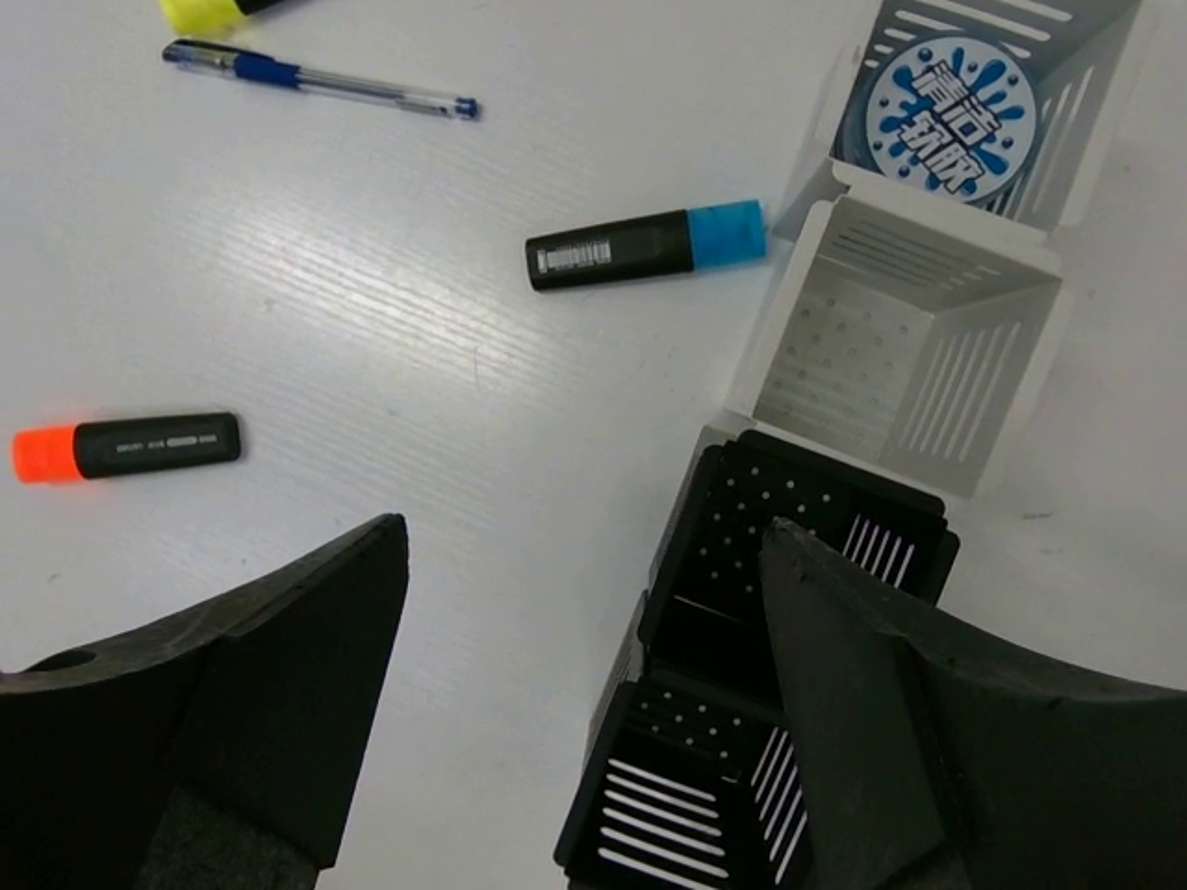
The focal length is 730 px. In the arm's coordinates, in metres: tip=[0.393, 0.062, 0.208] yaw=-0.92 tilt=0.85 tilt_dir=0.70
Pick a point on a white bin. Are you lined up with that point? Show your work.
White bin: at (1085, 130)
Spot straight below the gripper: (624, 473)
Gap right in the picture ≈ 0.149 m
Gap up in the picture ≈ 0.114 m
Picture right, in the arm's axes = (cos(yaw), sin(yaw)) = (cos(-0.92), sin(-0.92)) = (0.606, -0.796)
Picture up, in the arm's axes = (-sin(yaw), cos(yaw)) = (0.796, 0.606)
Move = gap right × picture right + gap up × picture up = 0.149 × (0.606, -0.796) + 0.114 × (0.796, 0.606) = (0.181, -0.050) m
Target = tip + move = (0.393, 0.062) + (0.181, -0.050) = (0.574, 0.012) m
Length of the move = √(0.181² + (-0.050)²) = 0.188 m
Lined up (within 0.02 m)? 0.188 ≥ 0.02, so no
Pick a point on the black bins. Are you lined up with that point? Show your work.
Black bins: at (727, 527)
Spot straight below the gripper: (624, 473)
Gap right in the picture ≈ 0.048 m
Gap up in the picture ≈ -0.025 m
Picture right, in the arm's axes = (cos(yaw), sin(yaw)) = (cos(-0.92), sin(-0.92)) = (0.606, -0.796)
Picture up, in the arm's axes = (-sin(yaw), cos(yaw)) = (0.796, 0.606)
Move = gap right × picture right + gap up × picture up = 0.048 × (0.606, -0.796) + (-0.025) × (0.796, 0.606) = (0.009, -0.053) m
Target = tip + move = (0.393, 0.062) + (0.009, -0.053) = (0.402, 0.009) m
Length of the move = √(0.009² + (-0.053)²) = 0.054 m
Lined up (within 0.02 m)? 0.054 ≥ 0.02, so no
